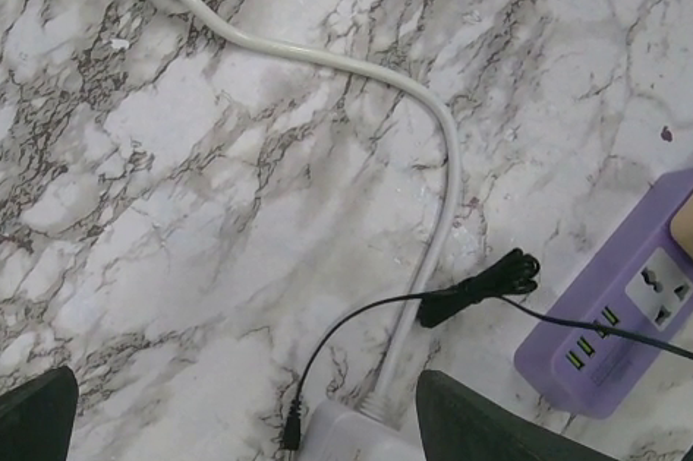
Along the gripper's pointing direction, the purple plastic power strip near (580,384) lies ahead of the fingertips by 8 cm.
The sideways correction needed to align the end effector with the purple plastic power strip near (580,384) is 17 cm right.
